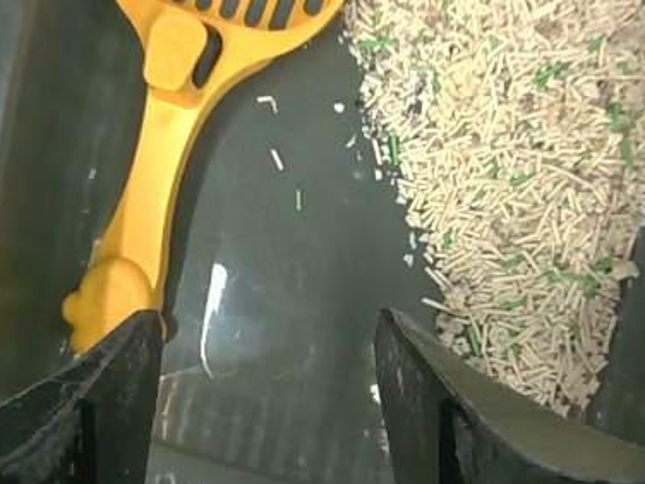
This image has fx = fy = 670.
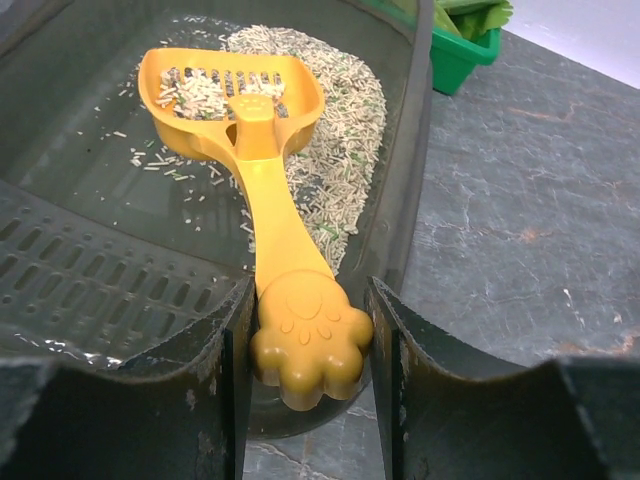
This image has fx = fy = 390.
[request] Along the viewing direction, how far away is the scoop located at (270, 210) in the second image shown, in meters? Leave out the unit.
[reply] 0.158
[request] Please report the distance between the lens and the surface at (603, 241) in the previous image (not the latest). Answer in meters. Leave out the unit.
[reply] 0.263
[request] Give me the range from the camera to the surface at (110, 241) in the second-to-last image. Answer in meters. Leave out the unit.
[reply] 0.256
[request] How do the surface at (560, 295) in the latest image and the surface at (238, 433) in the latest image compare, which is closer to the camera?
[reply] surface at (238, 433) in the latest image
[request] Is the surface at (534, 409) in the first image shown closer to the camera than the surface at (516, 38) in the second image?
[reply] Yes.
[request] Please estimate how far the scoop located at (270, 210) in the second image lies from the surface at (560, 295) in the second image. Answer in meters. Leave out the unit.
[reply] 0.278
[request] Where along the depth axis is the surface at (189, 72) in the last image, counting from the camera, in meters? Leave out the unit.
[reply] 0.251
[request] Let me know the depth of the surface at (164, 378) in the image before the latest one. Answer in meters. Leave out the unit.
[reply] 0.269
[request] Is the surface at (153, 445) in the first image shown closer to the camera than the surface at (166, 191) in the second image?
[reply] Yes.
